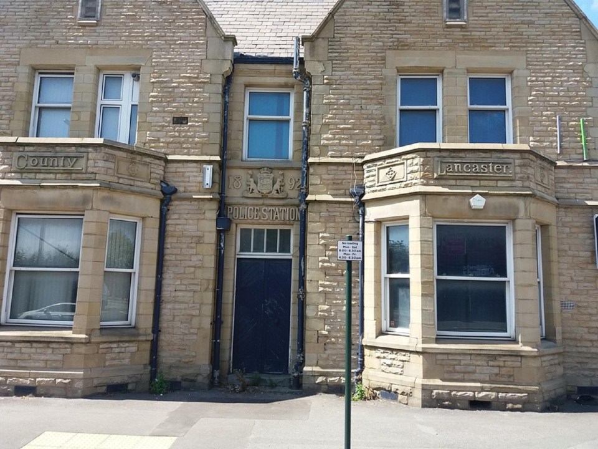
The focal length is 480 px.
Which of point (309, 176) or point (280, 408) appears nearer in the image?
point (280, 408)

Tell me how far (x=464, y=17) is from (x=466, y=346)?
21.0 feet

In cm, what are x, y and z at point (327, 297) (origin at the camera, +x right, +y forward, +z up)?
(52, 879, -134)

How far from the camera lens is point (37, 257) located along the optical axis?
8.59 metres

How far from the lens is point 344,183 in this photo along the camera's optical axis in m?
9.12

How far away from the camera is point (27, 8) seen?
32.7 feet

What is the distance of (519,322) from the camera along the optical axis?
309 inches

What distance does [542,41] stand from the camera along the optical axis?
942cm

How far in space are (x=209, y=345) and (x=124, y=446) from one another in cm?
320

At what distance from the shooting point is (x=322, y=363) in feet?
28.3

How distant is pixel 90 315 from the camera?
26.5 feet

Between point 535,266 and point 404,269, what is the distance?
2.14 m

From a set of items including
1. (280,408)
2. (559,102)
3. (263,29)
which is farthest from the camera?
(263,29)

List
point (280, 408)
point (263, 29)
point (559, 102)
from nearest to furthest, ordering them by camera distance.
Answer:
point (280, 408)
point (559, 102)
point (263, 29)

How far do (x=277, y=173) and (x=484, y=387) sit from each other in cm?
530

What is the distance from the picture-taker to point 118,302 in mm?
8742

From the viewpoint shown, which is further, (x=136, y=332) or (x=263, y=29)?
(x=263, y=29)

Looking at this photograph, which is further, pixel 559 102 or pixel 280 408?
pixel 559 102

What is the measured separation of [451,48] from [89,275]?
7950 millimetres

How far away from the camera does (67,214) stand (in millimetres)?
8578

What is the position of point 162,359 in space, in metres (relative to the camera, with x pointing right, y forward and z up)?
(-2.49, 8.78, -2.46)

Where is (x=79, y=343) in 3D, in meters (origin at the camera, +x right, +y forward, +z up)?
(-3.63, 7.95, -1.96)

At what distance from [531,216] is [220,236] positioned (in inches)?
220
